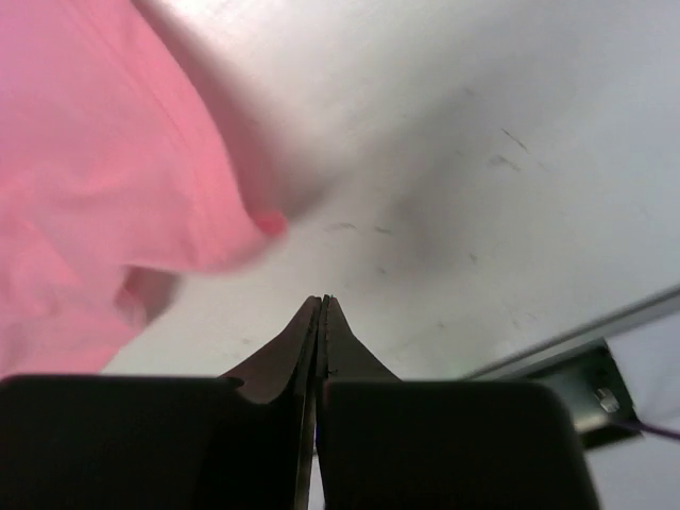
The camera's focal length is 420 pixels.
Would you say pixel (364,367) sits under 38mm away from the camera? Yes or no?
no
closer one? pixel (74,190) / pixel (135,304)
pixel (74,190)
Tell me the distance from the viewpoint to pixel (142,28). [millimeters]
170mm
